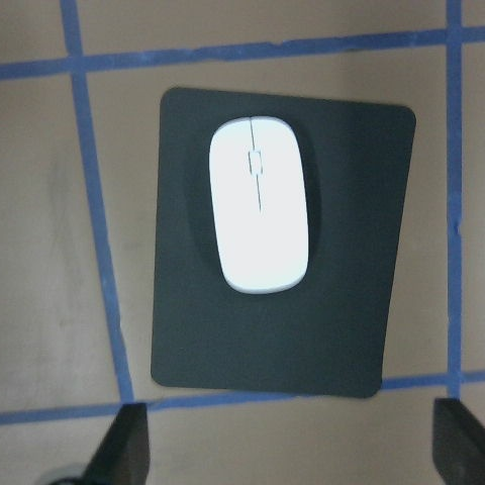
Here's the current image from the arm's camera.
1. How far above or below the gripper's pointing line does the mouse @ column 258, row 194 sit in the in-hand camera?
Target offset 3.0 inches up.
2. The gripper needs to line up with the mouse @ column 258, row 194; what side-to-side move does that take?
0.4 inches left, roughly.
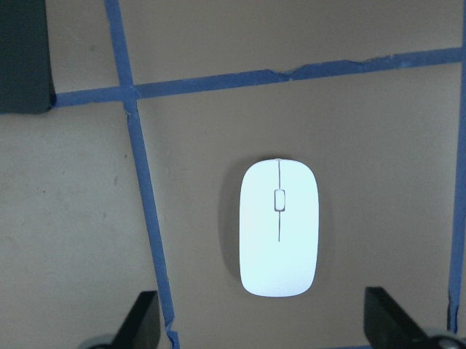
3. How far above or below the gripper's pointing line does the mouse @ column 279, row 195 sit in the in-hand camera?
Target offset 1.4 inches up.
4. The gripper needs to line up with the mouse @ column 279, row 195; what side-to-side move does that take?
0.8 inches right, roughly.
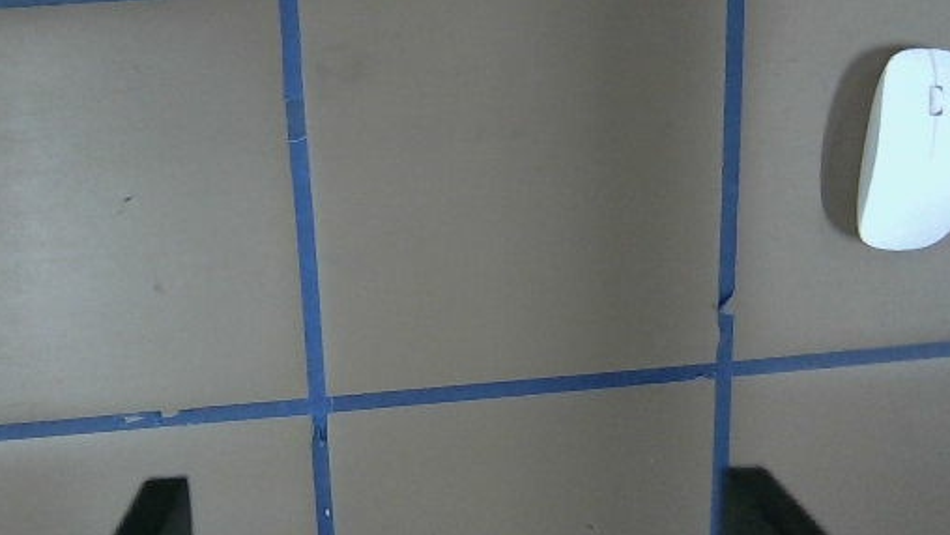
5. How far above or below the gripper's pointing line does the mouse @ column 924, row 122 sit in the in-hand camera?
Target offset 2.3 inches up.
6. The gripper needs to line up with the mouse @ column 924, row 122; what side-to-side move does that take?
10.8 inches right, roughly.
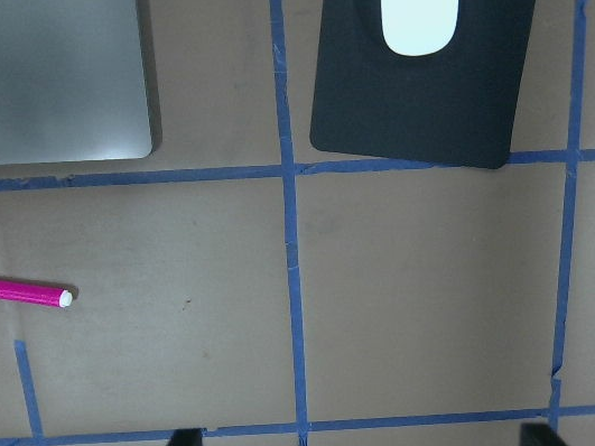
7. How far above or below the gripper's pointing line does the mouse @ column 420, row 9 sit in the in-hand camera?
Target offset 8.7 inches up.
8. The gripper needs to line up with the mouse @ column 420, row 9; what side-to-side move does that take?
2.6 inches right, roughly.
